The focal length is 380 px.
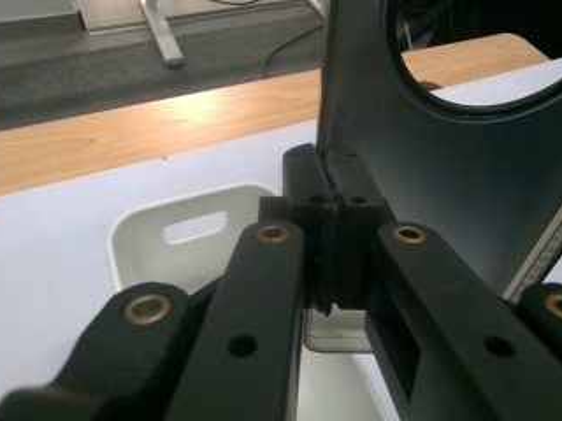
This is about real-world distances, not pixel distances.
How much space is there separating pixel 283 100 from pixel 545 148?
1.156 ft

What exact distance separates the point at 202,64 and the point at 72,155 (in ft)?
3.93

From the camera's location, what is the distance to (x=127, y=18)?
1.52 metres

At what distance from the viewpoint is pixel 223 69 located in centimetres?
145.0

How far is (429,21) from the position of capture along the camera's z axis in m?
1.39

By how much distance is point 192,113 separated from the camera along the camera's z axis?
16.42 inches

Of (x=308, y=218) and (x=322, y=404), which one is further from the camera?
(x=322, y=404)

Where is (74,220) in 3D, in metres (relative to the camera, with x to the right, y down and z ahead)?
(-0.163, 0.008, 0.305)

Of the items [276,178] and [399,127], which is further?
[276,178]

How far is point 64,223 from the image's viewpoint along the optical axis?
11.93 inches

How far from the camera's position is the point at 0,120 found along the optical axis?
3.872ft

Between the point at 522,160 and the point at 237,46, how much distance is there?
158.1cm

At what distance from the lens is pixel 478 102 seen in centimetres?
45.7

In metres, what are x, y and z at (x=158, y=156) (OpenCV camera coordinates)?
(-0.119, -0.053, 0.378)

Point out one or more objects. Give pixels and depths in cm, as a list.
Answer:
- case (483, 165): 12.9 cm

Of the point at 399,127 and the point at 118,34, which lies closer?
the point at 399,127

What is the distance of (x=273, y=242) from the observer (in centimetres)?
7.6

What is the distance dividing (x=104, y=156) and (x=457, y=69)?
47.2 centimetres
